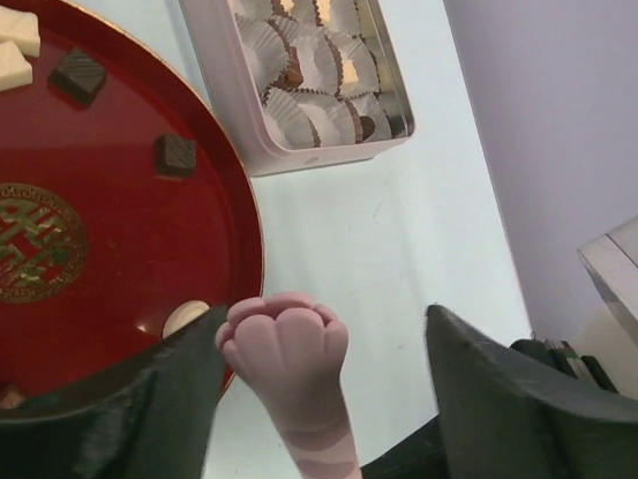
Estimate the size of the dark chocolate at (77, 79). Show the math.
Physical size ~ 2.8 cm
Edge pixels: (68, 93), (92, 58)
Size in pixels = sqrt((92 - 68)**2 + (93 - 58)**2) = 42 px
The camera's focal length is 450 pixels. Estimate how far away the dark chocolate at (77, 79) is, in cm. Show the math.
Depth = focal length * physical size / size in pixels = 450 * 2.8 / 42 = 30.0 cm
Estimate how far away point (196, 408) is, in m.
0.10
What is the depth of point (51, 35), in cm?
28.5
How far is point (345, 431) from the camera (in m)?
0.13
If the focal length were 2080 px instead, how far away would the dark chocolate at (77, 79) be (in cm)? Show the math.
Depth = focal length * physical size / size in pixels = 2080 * 2.8 / 42 = 138.7 cm
